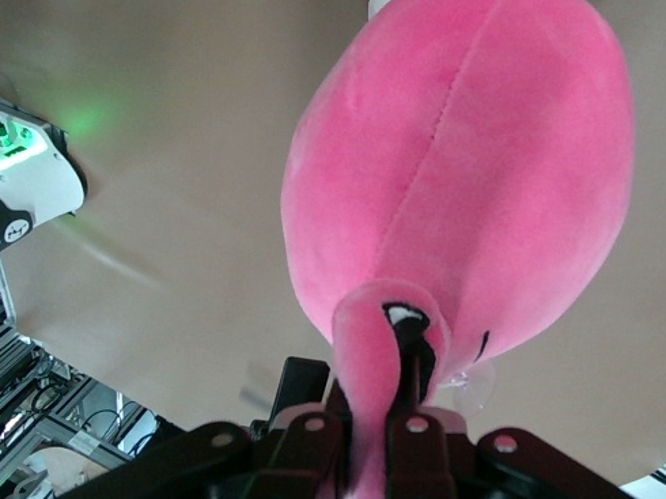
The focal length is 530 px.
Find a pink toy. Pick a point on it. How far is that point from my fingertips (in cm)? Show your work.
Where the fingertips would meet: pixel (378, 409), depth ≈ 16.4 cm
Pink toy: pixel (457, 180), depth ≈ 18.1 cm
Forward = object depth - fingertip depth = 18.1 - 16.4 = 1.7 cm
Right of the fingertips ≈ 2.6 cm
Down from the fingertips ≈ -7.2 cm
Straight-line distance = sqrt(forward^2 + right^2 + down^2) = sqrt(1.7^2 + 2.6^2 + (-7.2)^2) = 7.8 cm
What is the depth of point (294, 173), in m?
0.202
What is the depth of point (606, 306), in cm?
61.1
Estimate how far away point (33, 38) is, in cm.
68.1
